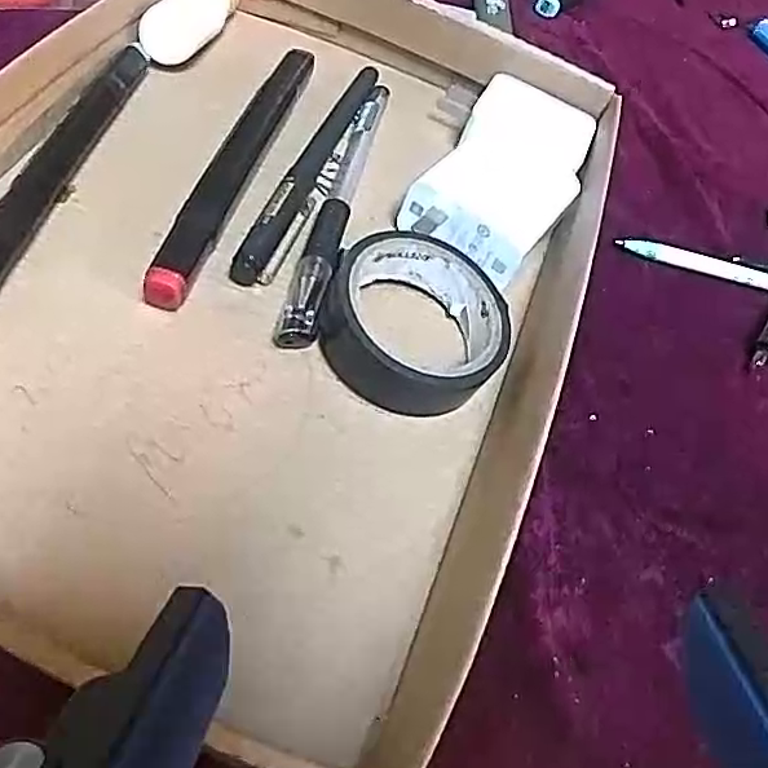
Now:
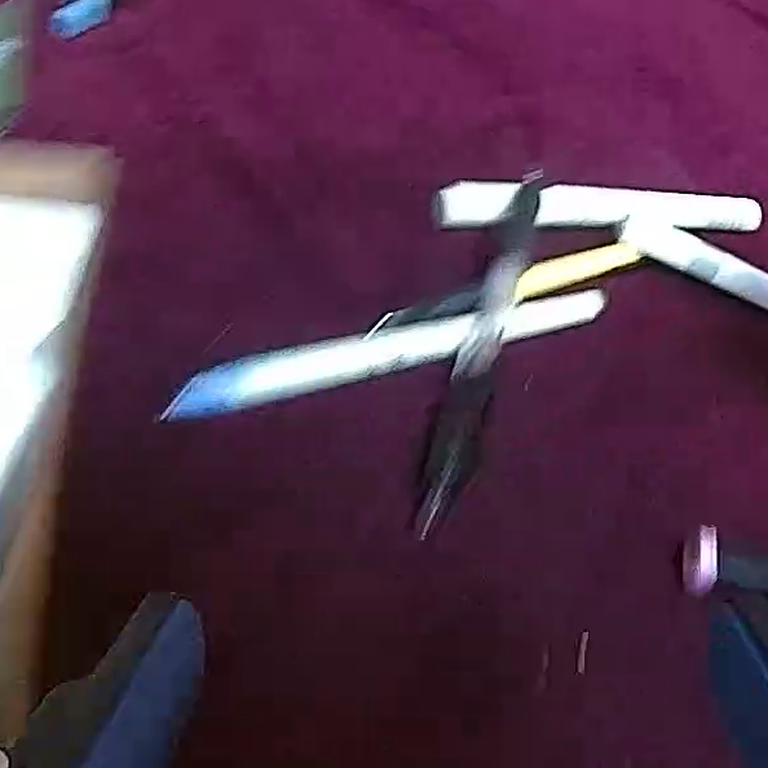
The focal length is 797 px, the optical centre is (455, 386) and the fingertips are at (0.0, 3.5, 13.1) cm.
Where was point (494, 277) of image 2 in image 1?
out of view
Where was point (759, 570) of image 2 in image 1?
out of view
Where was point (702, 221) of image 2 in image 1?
out of view
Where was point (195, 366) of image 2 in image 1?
[632, 234]
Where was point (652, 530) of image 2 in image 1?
out of view
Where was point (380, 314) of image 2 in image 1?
[733, 256]
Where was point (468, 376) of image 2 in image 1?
out of view
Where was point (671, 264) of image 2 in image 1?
out of view
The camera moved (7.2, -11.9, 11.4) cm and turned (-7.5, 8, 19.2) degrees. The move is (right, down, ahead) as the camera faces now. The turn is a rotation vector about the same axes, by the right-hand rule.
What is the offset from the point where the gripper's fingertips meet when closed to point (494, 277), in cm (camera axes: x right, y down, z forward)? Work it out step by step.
Same point in image 1: out of view, so can't triangulate
Estimated depth ≈ 25.6 cm
Right of the camera = (x - centre x) × depth / focal length = (494 - 455) × 25.6 / 797 = 1.3 cm
Down from the camera = (y - centre y) × depth / focal length = (277 - 386) × 25.6 / 797 = -3.5 cm
Offset = (right, down, depth) - fingertips = (1.3, -3.5, 25.6) - (0.0, 3.5, 13.1) = (1.3, -7.0, 12.5) cm
Would closing now pinch that exact spot? no
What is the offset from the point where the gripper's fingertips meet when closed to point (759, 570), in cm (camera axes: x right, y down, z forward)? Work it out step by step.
Same point in image 1: out of view, so can't triangulate
Estimated depth ≈ 22.3 cm
Right of the camera ≈ 9.2 cm
Down from the camera ≈ 5.6 cm
Offset = (right, down, depth) - fingertips = (9.2, 5.6, 22.3) - (0.0, 3.5, 13.1) = (9.2, 2.1, 9.2) cm
Would closing now pinch that exact spot? no
